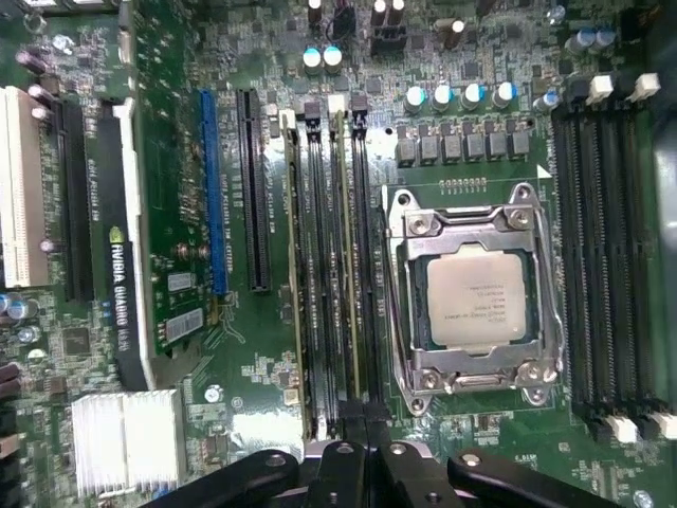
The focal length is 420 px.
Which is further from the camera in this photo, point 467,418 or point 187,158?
point 467,418

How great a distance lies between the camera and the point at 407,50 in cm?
19.4

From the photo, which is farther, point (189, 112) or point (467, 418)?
point (467, 418)

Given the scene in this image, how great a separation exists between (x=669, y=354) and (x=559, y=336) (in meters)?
0.053

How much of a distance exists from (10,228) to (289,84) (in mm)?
137

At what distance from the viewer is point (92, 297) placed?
0.626 feet

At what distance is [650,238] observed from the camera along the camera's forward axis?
7.63 inches

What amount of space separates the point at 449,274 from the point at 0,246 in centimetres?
20.3

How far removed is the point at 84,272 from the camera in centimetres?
18.8

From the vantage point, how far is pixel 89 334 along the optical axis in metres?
0.192

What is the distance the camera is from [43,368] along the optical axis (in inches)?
7.52

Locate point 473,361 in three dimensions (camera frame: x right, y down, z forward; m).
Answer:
(0.061, 0.046, 0.187)

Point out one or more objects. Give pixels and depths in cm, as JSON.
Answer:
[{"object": "socket", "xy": [476, 302], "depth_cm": 18.6}, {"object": "narrow green circuit-board stick", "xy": [351, 275], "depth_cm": 19.2}]

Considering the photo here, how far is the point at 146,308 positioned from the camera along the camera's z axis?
12.3 cm

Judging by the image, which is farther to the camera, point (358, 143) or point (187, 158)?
point (358, 143)

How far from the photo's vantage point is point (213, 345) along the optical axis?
0.192 metres

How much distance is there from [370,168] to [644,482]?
195 mm

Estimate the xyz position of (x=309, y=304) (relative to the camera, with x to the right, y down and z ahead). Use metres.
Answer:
(-0.013, 0.021, 0.192)
